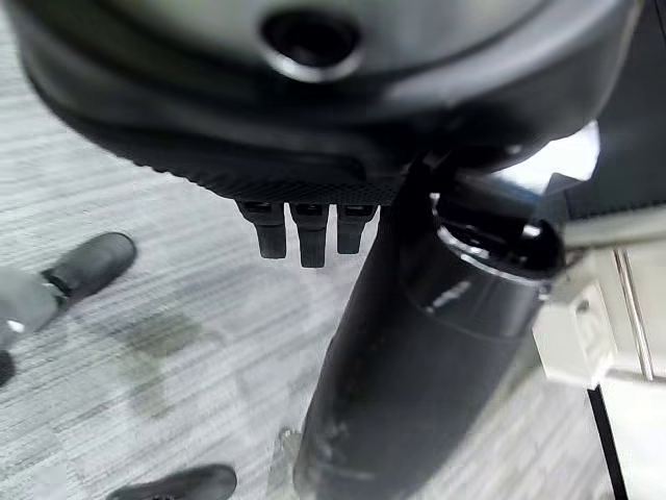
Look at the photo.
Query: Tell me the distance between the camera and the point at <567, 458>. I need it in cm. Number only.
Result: 111.4
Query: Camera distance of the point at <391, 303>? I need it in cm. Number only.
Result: 6.1
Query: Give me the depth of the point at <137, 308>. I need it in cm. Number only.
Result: 51.0
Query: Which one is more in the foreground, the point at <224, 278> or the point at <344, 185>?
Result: point at <344, 185>
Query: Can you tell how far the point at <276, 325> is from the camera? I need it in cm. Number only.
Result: 61.5
